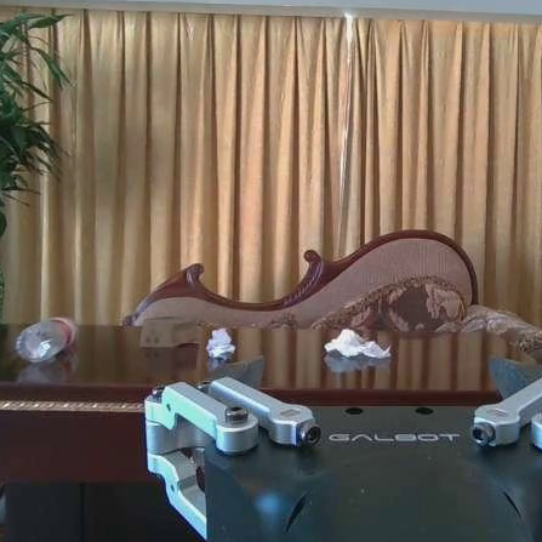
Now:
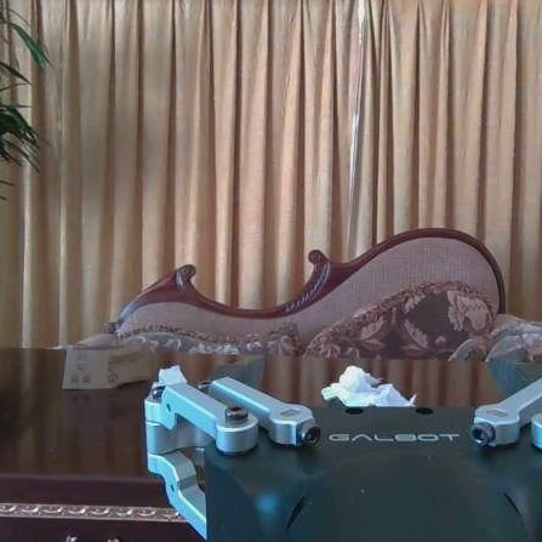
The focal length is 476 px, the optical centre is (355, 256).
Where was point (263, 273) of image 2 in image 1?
[262, 271]
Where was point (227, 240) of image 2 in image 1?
[229, 242]
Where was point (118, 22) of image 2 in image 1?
[128, 43]
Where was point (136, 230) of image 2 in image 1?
[145, 233]
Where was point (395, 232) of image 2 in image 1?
[381, 233]
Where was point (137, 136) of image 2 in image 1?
[146, 147]
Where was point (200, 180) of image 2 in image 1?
[204, 187]
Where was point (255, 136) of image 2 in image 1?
[254, 147]
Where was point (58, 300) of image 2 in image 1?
[73, 297]
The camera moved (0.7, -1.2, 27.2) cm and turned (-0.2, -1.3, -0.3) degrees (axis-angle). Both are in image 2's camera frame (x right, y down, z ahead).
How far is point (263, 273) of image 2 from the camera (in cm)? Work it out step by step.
In image 1: (262, 271)
Lens distortion: small
Corrected for the turn = (262, 271) rotated by (0.2, 1.3, 0.3) degrees = (273, 269)
Parallax in x = 273 - 263 = 10 px
Pixels from centre = 273 - 355 = -82 px
Depth = (focal length * move right - pixels from centre * move ahead) / parallax = (476 * 0.7 - (-82) * 27.2) / 10 = (333.2 - (-2230.4)) / 10 = 2563.6 / 10 = 256.4 cm
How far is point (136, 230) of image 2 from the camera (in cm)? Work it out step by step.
In image 1: (145, 233)
Lens distortion: small
Corrected for the turn = (145, 233) rotated by (0.2, 1.3, 0.3) degrees = (158, 231)
Parallax in x = 158 - 136 = 22 px
Pixels from centre = 158 - 355 = -197 px
Depth = (focal length * move right - pixels from centre * move ahead) / parallax = (476 * 0.7 - (-197) * 27.2) / 22 = (333.2 - (-5358.4)) / 22 = 5691.6 / 22 = 258.7 cm
